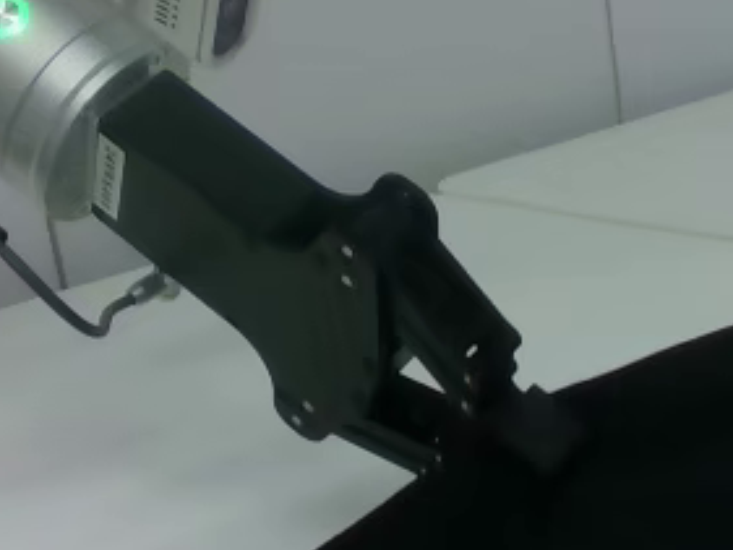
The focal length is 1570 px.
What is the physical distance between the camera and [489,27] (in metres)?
0.987

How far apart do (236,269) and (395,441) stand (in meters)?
0.068

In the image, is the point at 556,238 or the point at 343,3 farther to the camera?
the point at 343,3

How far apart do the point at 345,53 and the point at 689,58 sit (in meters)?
0.258

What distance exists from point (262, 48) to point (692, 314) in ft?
1.277

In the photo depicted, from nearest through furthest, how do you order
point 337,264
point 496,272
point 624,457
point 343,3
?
point 337,264 → point 624,457 → point 496,272 → point 343,3

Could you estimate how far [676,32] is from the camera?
1053 millimetres

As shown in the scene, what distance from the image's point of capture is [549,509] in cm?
45.1

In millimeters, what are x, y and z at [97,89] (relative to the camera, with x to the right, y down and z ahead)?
(-71, -49, 416)

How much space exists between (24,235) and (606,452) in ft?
1.572

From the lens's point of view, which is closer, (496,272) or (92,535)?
(92,535)

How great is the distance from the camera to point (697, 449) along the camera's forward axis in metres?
0.474

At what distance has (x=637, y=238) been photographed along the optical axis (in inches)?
29.10

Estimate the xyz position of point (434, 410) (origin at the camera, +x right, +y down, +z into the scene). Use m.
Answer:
(0.019, 0.038, 0.438)

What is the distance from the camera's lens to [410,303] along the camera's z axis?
39.9 cm

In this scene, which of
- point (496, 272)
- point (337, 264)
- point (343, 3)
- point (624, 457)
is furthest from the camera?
point (343, 3)

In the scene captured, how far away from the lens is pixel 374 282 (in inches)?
15.41

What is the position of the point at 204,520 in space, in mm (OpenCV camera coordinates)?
(-51, 78, 501)

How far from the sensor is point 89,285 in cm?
84.3

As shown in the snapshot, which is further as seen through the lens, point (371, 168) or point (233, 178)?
point (371, 168)

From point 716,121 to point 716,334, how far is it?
430 mm

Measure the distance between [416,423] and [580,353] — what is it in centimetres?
16.7

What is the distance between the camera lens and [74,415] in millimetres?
630
